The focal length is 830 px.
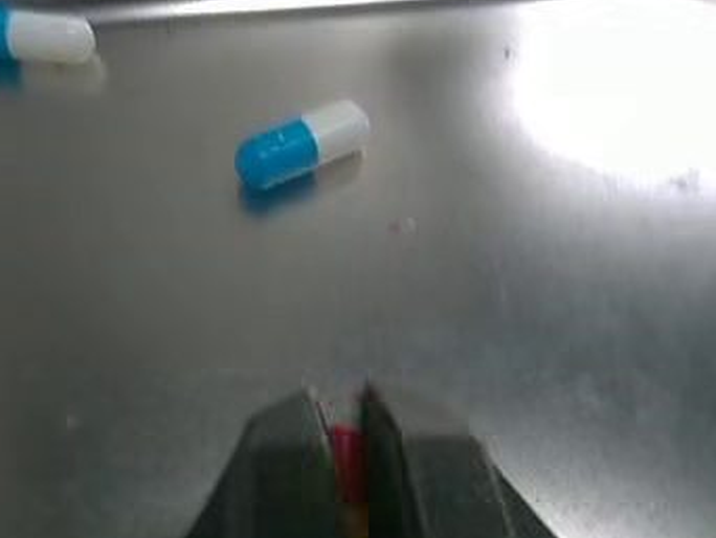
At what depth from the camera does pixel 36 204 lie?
11.5 cm

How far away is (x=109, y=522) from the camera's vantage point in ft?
0.309

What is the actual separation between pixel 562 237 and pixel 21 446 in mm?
78

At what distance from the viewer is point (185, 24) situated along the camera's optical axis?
0.435ft

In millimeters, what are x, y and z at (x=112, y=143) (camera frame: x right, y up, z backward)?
(-37, 19, -121)

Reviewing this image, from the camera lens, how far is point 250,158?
4.58 inches

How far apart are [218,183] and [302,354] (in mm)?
29

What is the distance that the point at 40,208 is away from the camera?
0.115m

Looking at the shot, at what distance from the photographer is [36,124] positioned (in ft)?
0.400

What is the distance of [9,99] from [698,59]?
0.351ft

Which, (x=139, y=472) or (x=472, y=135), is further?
(x=472, y=135)

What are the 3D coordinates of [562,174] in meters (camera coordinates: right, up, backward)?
(0.029, 0.013, -0.124)

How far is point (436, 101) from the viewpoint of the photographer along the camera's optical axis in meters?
0.129

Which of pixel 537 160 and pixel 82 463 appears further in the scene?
pixel 537 160

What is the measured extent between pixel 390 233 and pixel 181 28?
4.9 centimetres

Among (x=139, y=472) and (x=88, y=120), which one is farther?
(x=88, y=120)

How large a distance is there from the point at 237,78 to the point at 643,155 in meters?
0.062

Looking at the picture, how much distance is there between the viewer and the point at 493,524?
71 mm

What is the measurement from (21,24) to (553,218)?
0.086m

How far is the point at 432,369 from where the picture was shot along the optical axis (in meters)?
0.108

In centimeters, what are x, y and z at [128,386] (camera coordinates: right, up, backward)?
(-2.9, -1.5, -10.3)
